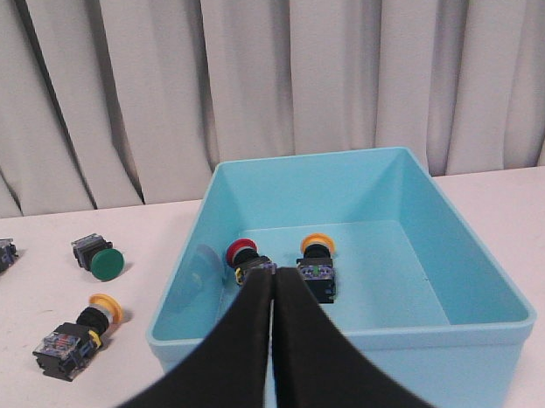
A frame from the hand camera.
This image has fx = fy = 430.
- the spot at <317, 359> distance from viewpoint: 3 inches
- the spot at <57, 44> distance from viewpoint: 22 inches
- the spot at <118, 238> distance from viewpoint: 24 inches
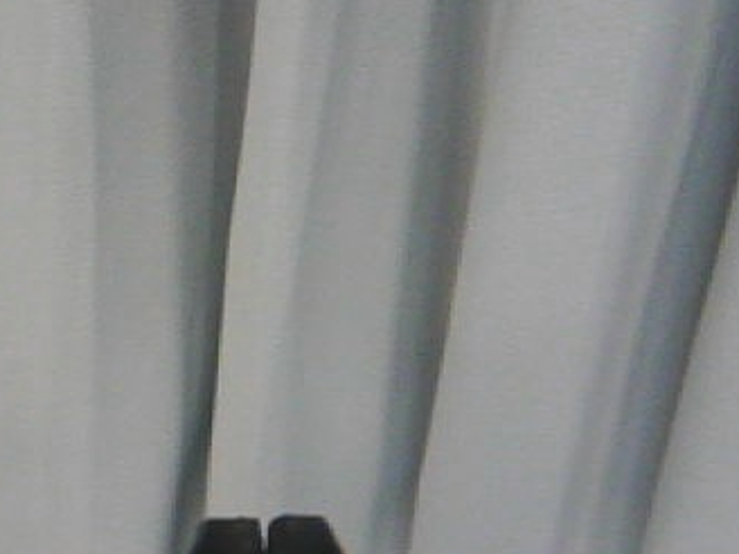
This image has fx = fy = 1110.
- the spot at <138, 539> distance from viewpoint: 24 inches
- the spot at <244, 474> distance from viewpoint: 23 inches
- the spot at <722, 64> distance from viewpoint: 21 inches
